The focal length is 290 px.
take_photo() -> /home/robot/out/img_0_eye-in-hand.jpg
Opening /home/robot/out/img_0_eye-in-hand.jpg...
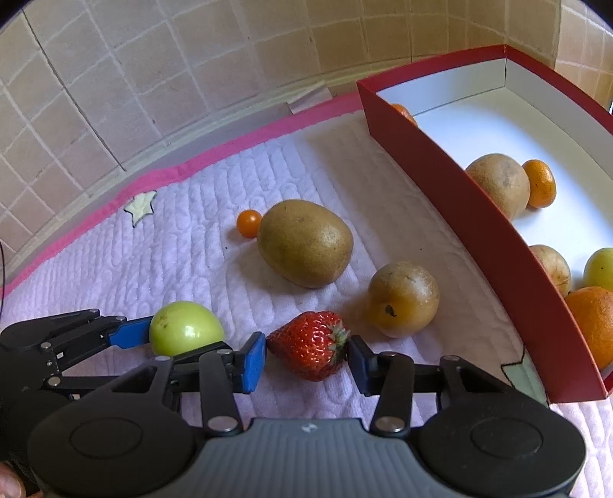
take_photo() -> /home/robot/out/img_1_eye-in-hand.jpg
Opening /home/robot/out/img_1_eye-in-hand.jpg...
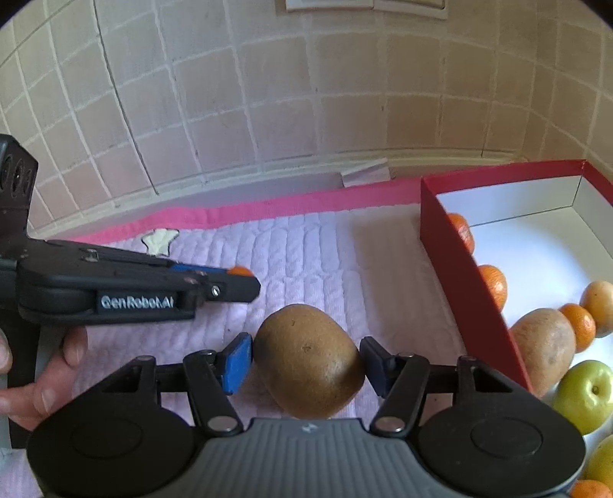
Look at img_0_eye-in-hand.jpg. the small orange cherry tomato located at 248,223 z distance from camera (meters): 0.228
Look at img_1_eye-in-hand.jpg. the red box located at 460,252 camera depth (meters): 0.166
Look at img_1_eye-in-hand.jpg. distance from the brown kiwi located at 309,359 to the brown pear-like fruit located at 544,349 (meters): 0.132
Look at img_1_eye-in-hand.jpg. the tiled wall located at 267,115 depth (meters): 0.285
